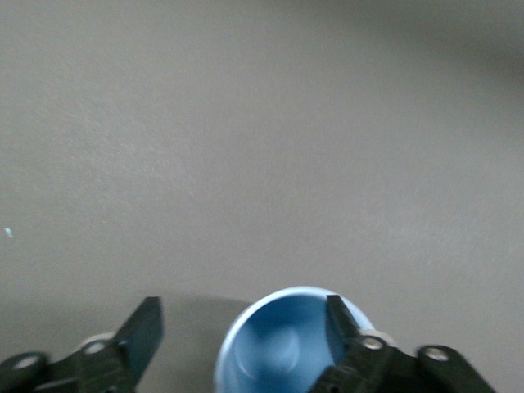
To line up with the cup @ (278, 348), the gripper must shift right.
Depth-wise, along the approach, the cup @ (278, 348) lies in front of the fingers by 68 mm.
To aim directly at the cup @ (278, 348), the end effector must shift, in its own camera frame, down.
